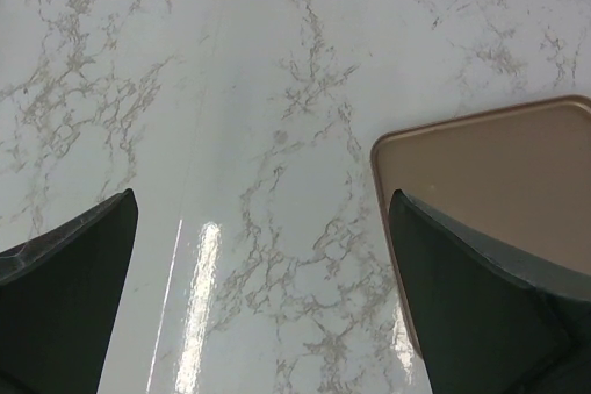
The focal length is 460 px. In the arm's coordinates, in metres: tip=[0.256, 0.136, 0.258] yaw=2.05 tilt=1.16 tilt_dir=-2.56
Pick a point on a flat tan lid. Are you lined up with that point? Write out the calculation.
Flat tan lid: pixel (512, 199)
Spot straight below the gripper: (324, 246)
Gap right in the picture ≈ 0.150 m
Gap up in the picture ≈ 0.033 m
Picture right, in the arm's axes = (cos(yaw), sin(yaw)) = (cos(2.05), sin(2.05)) = (-0.461, 0.887)
Picture up, in the arm's axes = (-sin(yaw), cos(yaw)) = (-0.887, -0.461)
Move = gap right × picture right + gap up × picture up = 0.150 × (-0.461, 0.887) + 0.033 × (-0.887, -0.461) = (-0.098, 0.118) m
New position = tip + move = (0.256, 0.136) + (-0.098, 0.118) = (0.158, 0.254) m
Length of the move = √((-0.098)² + 0.118²) = 0.153 m
Lined up (within 0.02 m)? 0.153 ≥ 0.02, so no
